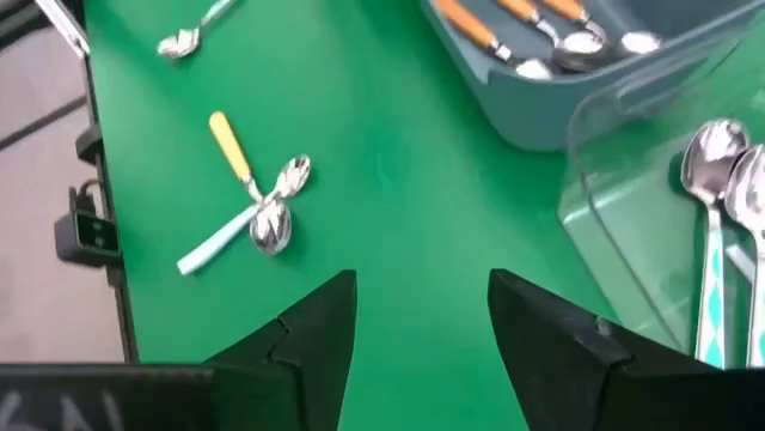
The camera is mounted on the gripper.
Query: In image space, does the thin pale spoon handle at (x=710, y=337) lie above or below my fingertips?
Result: below
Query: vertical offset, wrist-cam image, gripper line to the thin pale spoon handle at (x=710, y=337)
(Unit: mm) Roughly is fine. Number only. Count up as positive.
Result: -101
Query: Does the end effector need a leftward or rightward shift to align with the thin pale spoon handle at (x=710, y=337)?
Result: right
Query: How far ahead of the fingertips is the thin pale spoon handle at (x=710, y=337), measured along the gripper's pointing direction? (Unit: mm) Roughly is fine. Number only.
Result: 106
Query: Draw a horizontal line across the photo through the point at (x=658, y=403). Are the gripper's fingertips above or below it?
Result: above
